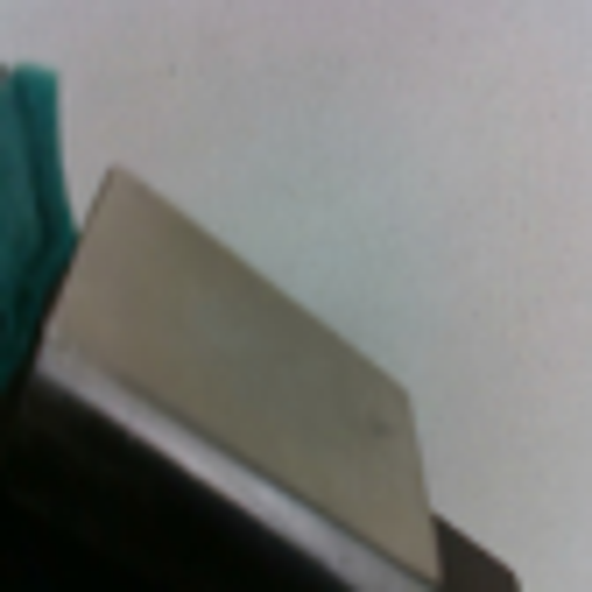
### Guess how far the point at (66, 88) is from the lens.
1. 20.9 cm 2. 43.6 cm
2. 43.6 cm

